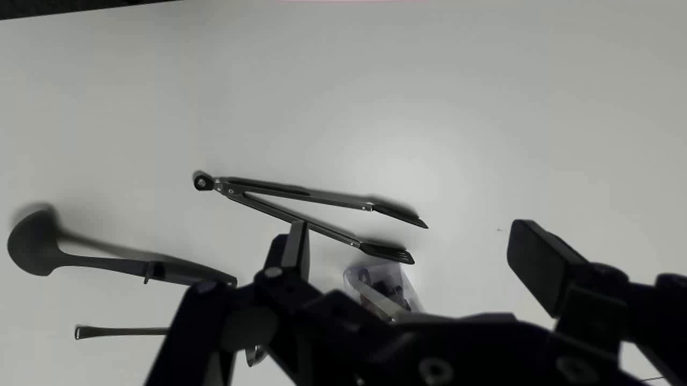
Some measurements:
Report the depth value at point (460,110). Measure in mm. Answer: 536 millimeters.
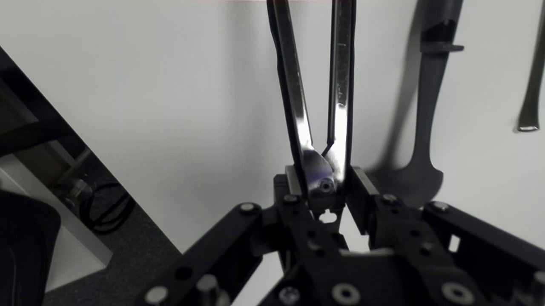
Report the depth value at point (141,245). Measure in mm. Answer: 1372 millimeters.
